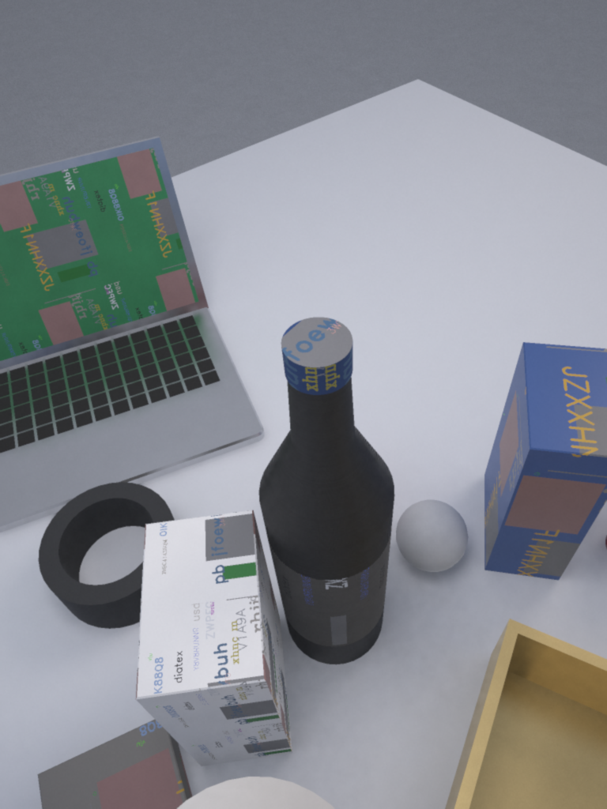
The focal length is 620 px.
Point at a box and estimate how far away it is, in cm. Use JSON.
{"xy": [212, 640], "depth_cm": 31.3}
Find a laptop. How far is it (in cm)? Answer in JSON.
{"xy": [105, 334], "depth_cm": 69.4}
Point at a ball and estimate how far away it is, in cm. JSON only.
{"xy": [431, 536], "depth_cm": 46.9}
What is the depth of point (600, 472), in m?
0.379
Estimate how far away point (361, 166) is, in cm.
91.9
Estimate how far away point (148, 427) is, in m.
0.607
